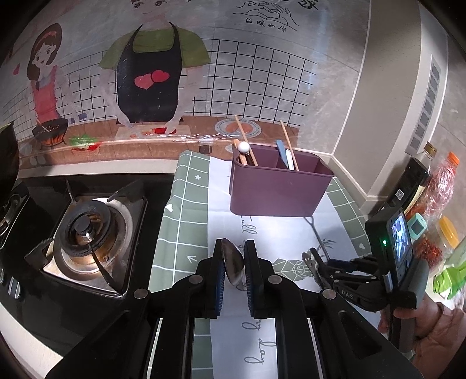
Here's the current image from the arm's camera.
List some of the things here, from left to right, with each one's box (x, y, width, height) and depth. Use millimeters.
1. purple utensil holder: [229, 144, 105, 73]; 300 mm
2. blue handled utensil: [276, 140, 13, 29]; 332 mm

